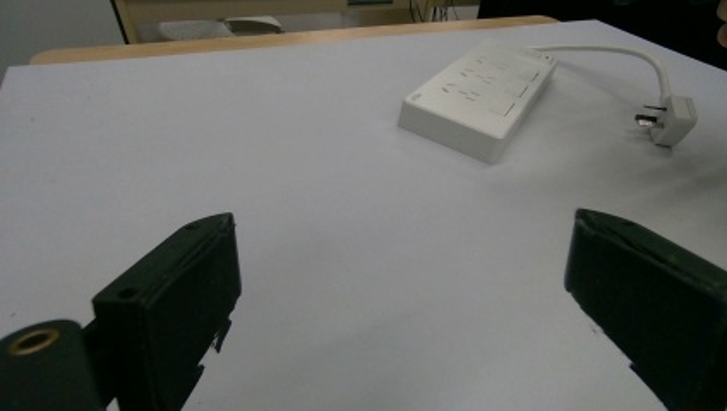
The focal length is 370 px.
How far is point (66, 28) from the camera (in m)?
1.117
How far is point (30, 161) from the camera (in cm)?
24.5
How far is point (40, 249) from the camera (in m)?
0.196
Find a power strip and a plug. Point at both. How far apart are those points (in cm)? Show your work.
Power strip: pixel (465, 110), depth: about 30.0 cm
Plug: pixel (669, 124), depth: about 31.8 cm
Gap in the image plane: about 18.1 cm
Depth gap = 31.8 - 30.0 = 1.8 cm
Straight-line distance = sqrt(gap in the image plane^2 + depth gap^2) = sqrt(18.1^2 + 1.8^2) = 18.2 cm
